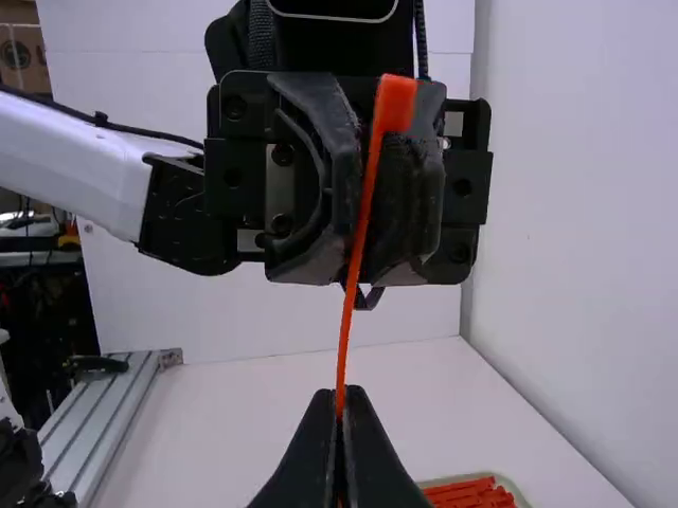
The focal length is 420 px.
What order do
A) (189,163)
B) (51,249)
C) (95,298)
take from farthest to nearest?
(51,249) > (95,298) > (189,163)

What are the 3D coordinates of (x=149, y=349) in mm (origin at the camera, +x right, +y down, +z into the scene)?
(-393, 188, 854)

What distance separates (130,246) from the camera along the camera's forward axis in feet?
2.604

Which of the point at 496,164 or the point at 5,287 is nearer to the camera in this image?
the point at 496,164

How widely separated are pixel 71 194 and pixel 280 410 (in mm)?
559

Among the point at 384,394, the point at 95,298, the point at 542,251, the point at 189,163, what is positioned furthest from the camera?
the point at 95,298

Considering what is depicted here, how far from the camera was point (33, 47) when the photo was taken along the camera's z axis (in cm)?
230.6

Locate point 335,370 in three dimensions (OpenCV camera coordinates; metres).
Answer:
(-0.010, 0.223, 0.828)

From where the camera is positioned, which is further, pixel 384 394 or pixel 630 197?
pixel 384 394

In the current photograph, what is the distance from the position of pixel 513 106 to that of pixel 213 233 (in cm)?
71.2

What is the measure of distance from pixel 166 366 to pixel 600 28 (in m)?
0.933

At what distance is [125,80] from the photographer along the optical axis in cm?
72.0

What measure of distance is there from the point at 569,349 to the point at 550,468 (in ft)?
0.586

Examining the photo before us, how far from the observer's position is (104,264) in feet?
2.612

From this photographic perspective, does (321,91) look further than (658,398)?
No

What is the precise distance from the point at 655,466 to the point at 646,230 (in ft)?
0.951

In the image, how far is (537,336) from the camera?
0.721m

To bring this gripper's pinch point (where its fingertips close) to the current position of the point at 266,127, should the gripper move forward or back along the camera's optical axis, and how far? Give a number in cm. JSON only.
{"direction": "forward", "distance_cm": 3.9}

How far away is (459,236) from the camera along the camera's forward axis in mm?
144

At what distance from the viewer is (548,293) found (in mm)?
689

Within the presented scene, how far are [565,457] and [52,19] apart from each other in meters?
1.053

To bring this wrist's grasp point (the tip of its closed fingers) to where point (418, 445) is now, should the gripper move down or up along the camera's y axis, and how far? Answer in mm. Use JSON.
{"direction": "down", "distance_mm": 244}

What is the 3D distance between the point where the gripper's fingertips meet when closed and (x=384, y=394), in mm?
691

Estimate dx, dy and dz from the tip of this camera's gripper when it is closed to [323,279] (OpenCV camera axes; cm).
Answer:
(-0.6, -2.8, 3.3)

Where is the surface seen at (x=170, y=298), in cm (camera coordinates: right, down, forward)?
(-34.2, 8.1, 83.3)

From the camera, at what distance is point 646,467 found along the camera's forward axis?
515 millimetres

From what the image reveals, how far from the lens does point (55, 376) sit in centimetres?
170.7
